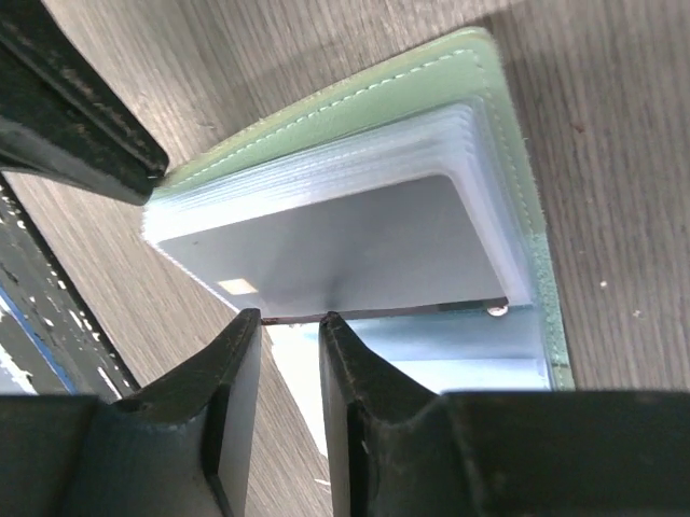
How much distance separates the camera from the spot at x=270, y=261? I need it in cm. 13 cm
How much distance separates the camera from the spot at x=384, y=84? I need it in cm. 10 cm
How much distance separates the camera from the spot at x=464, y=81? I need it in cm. 9 cm
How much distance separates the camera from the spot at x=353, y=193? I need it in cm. 10 cm
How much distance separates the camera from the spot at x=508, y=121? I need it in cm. 10 cm
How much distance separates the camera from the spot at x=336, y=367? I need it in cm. 10 cm
